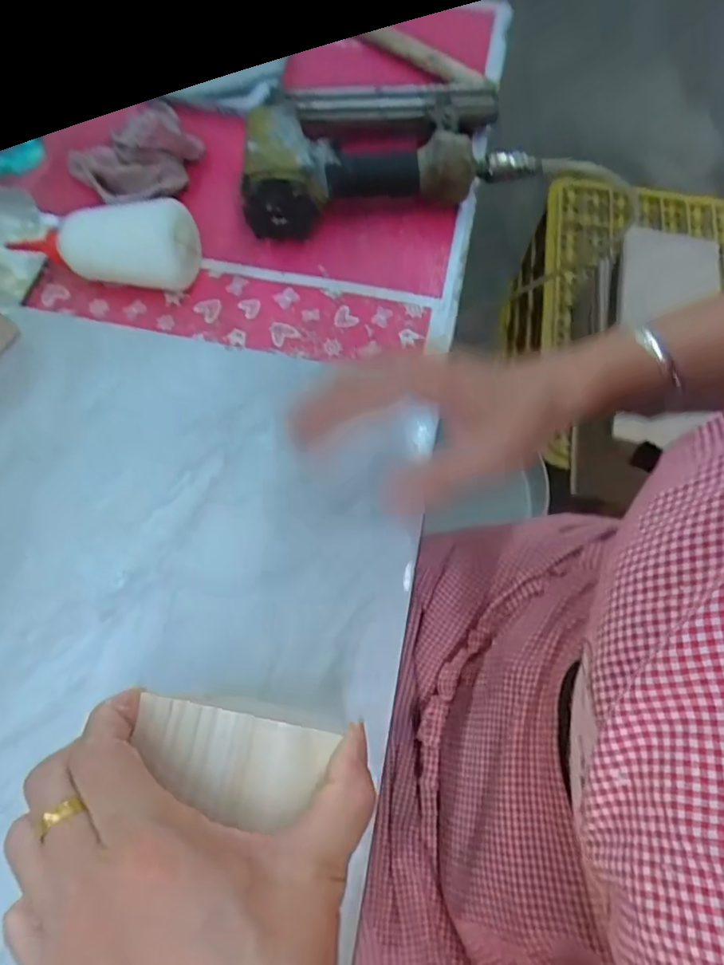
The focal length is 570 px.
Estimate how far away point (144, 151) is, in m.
0.491
